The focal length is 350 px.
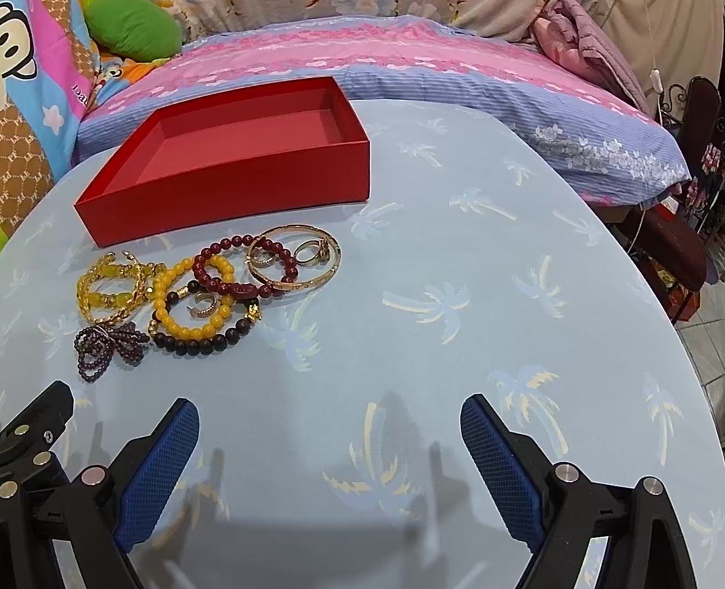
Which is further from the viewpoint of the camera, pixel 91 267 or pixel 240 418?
pixel 91 267

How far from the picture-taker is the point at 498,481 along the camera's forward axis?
0.084 m

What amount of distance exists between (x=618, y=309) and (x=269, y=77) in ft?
1.770

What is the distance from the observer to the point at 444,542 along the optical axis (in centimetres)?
11.6

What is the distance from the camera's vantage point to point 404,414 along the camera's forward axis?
0.513 feet

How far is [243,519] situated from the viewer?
12.1cm

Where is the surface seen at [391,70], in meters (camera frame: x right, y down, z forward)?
(0.053, -0.354, 0.469)

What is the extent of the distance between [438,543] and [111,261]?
0.939 ft

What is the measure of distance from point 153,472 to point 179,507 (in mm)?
75

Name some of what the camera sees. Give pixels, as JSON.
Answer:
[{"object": "bangle", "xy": [301, 262]}]

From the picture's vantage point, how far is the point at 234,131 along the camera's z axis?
380 mm

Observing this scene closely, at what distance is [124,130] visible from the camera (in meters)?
0.438

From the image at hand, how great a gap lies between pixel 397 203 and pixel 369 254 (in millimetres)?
63

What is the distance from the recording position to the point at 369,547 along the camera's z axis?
0.115 meters

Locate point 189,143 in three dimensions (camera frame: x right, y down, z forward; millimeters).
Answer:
(-212, -193, 368)

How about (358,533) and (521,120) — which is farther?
(521,120)

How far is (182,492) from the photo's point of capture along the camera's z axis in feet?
0.412

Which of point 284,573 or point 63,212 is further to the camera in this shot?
point 63,212
